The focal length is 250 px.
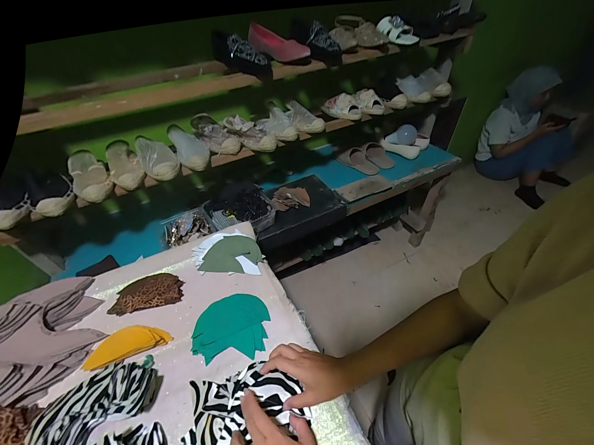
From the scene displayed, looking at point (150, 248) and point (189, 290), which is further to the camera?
point (150, 248)

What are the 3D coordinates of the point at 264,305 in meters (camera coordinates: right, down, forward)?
(-0.067, 0.174, 0.529)

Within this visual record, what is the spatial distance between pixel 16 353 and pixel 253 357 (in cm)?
40.9

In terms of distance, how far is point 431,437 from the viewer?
0.307 metres

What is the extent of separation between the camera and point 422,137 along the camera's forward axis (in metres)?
1.116

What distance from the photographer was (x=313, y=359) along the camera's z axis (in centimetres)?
38.5

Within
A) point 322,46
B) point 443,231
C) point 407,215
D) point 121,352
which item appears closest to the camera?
point 121,352

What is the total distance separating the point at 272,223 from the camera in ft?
2.753

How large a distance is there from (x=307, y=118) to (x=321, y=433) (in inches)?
29.14

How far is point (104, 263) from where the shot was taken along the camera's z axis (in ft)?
2.592

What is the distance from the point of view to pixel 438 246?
4.824ft

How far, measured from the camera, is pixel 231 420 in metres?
0.372

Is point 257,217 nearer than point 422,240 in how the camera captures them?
Yes

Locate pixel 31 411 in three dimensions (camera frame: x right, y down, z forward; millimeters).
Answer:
(-421, 301, 402)

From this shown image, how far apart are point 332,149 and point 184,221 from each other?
0.705 m

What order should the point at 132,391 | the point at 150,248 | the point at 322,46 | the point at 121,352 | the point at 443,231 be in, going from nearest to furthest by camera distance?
the point at 132,391 < the point at 121,352 < the point at 322,46 < the point at 150,248 < the point at 443,231

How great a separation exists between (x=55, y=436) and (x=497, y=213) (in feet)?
6.881

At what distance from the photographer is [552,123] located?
159.6cm

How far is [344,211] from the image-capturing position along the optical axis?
918 millimetres

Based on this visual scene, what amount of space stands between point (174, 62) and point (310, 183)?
2.032ft

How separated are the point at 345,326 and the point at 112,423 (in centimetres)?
97.3

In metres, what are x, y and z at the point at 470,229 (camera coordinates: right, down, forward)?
(1.049, 0.044, 1.532)

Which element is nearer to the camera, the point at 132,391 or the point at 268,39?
the point at 132,391
